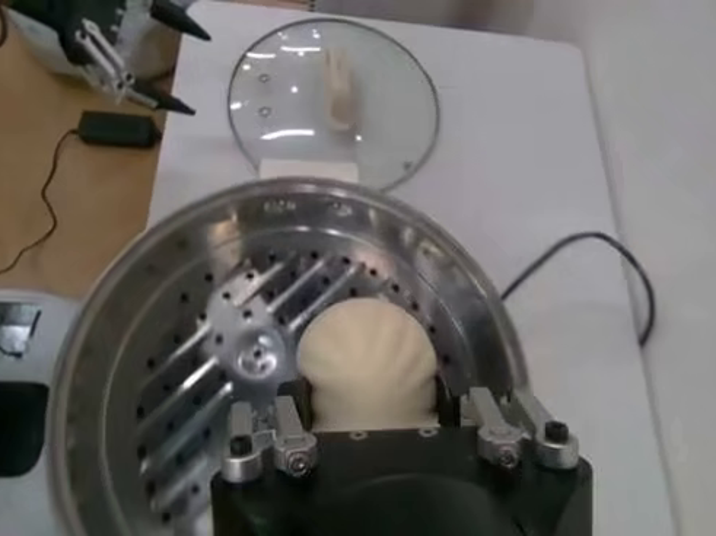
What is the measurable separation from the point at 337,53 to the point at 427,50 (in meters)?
0.15

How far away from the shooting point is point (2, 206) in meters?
1.29

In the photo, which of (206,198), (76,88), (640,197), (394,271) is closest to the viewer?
(206,198)

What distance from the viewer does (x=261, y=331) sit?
0.38 m

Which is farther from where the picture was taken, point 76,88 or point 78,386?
point 76,88

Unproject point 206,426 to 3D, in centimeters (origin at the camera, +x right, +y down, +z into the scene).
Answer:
(-11.1, 11.6, 34.7)

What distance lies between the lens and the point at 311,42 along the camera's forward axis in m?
0.66

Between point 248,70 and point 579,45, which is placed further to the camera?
point 579,45

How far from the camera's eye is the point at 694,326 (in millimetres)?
496

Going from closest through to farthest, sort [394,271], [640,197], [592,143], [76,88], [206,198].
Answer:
[206,198], [394,271], [640,197], [592,143], [76,88]

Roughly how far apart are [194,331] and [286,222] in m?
0.11

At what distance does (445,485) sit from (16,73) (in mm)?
1820

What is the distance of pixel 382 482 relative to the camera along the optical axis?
5.24 inches

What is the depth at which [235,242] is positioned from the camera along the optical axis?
393 mm

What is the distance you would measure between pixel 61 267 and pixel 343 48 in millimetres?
1010

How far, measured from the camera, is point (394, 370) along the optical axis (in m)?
0.23

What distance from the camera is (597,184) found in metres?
0.65

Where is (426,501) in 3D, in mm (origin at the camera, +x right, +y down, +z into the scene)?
(18, 62, 126)

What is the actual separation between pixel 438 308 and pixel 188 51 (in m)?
0.50

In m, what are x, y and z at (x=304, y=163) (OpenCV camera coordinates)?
(-0.066, -0.127, 0.590)

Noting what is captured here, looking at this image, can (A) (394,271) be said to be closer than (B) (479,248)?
Yes

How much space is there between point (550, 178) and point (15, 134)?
1.48 m

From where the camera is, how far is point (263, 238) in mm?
397
